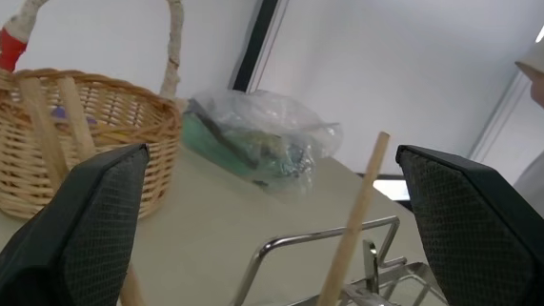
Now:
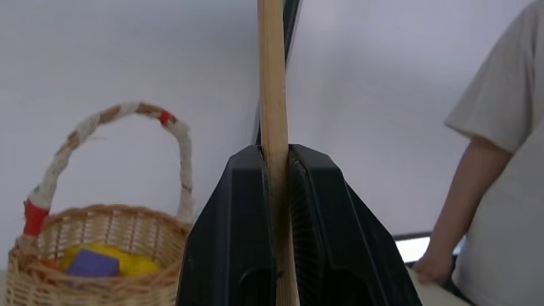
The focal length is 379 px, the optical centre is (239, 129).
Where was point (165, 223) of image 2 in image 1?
[146, 100]
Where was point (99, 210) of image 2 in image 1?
[78, 77]
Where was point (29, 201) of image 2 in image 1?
[4, 30]
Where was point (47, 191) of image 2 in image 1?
[25, 23]
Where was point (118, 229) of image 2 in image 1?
[97, 101]
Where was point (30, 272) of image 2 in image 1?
[2, 107]
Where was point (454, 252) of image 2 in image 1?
hidden
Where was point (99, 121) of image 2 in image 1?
out of view
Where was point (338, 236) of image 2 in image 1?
on the gripper
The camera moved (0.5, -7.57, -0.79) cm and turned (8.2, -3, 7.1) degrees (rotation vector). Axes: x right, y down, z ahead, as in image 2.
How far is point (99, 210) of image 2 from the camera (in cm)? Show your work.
Same point in image 1: (78, 77)
Lens distortion: small
Corrected for the turn = (78, 77) rotated by (-8.2, 3, -7.1) degrees = (100, 150)
Parallax in y = 150 - 210 = -60 px
Pixels from centre = 150 - 129 = 21 px
Depth = (focal length × move down - pixels from centre × move ahead) / parallax = (379 × (-7.57) - 21 × (-0.79)) / (-60) = (-2869.03 - (-16.59)) / (-60) = -2852.44 / (-60) = 47.5 cm
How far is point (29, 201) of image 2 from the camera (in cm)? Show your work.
Same point in image 1: (4, 30)
Lens distortion: small
Corrected for the turn = (4, 30) rotated by (-8.2, 3, -7.1) degrees = (29, 115)
Parallax in y = 115 - 201 = -86 px
Pixels from centre = 115 - 129 = -14 px
Depth = (focal length × move down - pixels from centre × move ahead) / parallax = (379 × (-7.57) - (-14) × (-0.79)) / (-86) = (-2869.03 - 11.06) / (-86) = -2880.09 / (-86) = 33.5 cm
